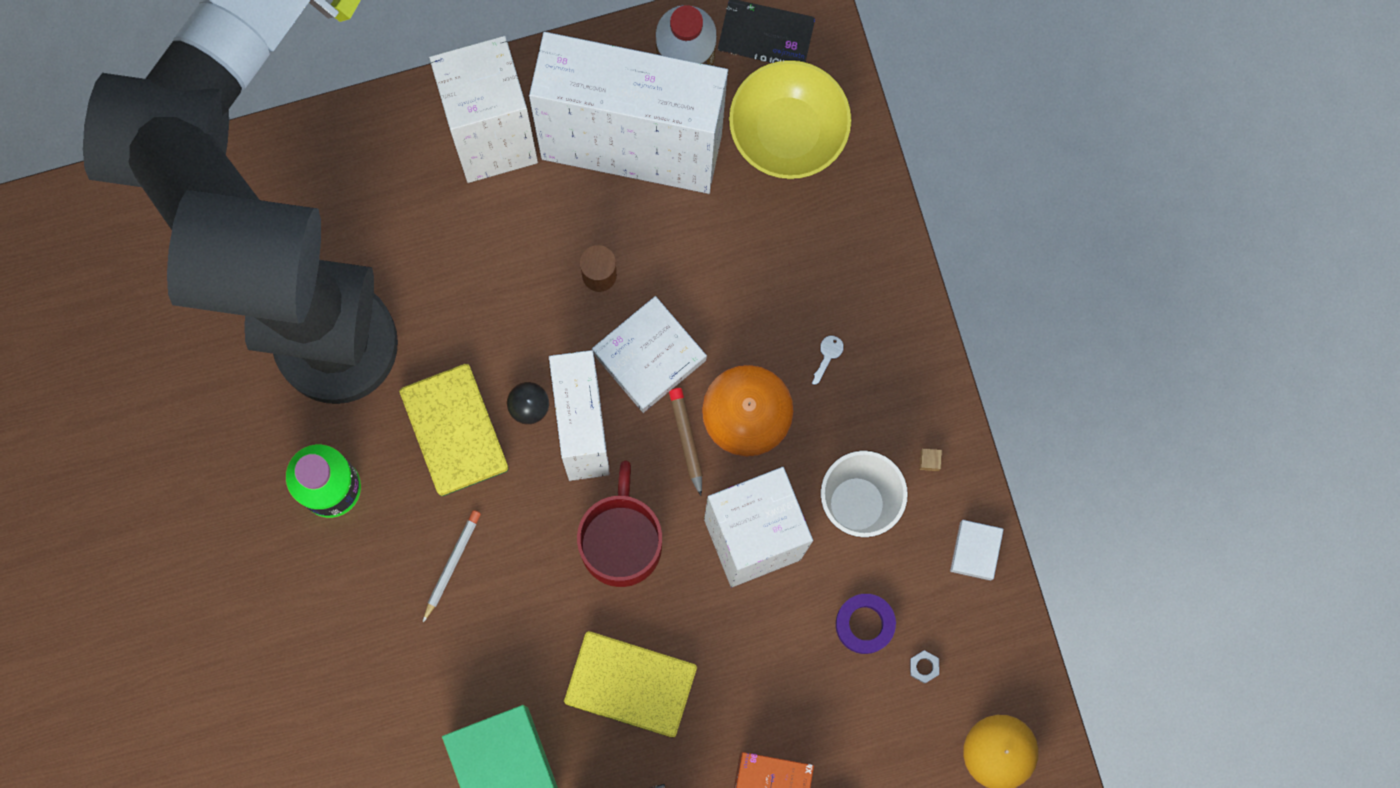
What distance separates the point at (646, 64) from the pencil seen at (452, 562)? (in m) Straight line: 0.5 m.
Depth to the pencil seen at (452, 562), please. (in m) Roughly 2.3 m.
Along the viewing direction, how far away is the marker seen at (686, 438)? (in m) I'd estimate 2.3 m.
